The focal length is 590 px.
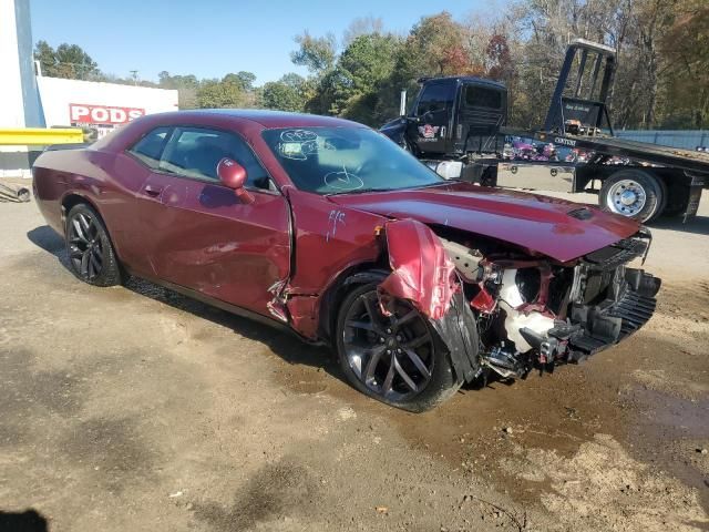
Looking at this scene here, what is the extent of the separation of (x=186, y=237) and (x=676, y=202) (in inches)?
321

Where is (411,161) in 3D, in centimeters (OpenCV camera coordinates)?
(44, -80, 450)

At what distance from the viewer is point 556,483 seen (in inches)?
104

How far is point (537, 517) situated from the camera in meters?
2.41

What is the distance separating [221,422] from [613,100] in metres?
37.7

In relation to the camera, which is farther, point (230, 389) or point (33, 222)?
point (33, 222)

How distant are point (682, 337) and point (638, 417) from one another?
1.57 m

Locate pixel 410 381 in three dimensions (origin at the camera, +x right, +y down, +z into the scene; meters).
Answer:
(0.30, 0.62, 3.12)

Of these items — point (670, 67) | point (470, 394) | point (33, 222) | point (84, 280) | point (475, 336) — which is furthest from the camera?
point (670, 67)

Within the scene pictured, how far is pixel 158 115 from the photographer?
473 centimetres

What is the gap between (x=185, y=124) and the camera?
14.2ft

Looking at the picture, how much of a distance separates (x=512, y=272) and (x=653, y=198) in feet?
24.5

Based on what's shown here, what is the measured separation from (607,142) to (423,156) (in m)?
4.25

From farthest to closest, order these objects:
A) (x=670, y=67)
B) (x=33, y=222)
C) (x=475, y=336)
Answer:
(x=670, y=67), (x=33, y=222), (x=475, y=336)

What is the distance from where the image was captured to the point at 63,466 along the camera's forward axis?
2.66m

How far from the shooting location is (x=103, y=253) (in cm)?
492

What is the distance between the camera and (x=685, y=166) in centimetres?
880

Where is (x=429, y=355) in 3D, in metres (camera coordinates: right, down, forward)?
(0.39, 0.47, 3.06)

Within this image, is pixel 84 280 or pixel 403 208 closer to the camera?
pixel 403 208

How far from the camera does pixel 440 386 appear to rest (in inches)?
118

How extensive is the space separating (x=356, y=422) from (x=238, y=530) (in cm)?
95

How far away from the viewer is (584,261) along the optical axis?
117 inches

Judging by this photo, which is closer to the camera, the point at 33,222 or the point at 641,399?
the point at 641,399
